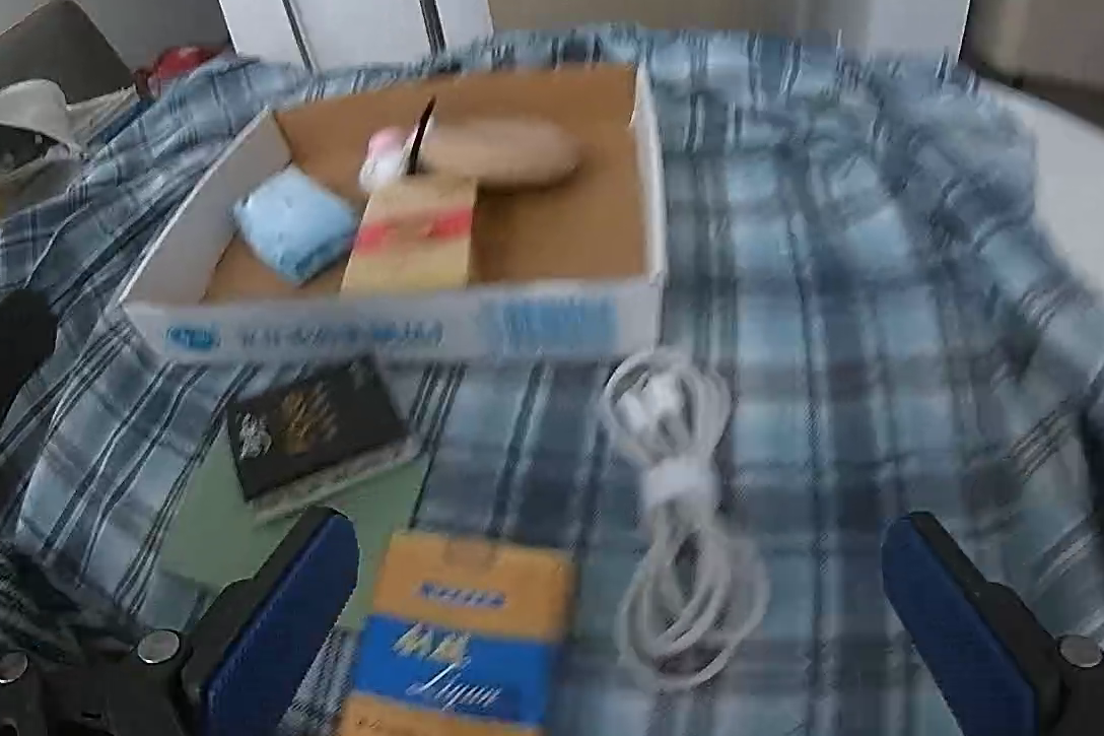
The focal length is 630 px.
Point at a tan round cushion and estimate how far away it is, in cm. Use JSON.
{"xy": [501, 152], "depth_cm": 28.1}
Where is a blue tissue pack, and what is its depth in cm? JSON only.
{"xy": [292, 221], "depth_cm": 27.1}
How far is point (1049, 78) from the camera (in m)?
1.152
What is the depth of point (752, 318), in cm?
24.9
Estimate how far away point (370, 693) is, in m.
0.137
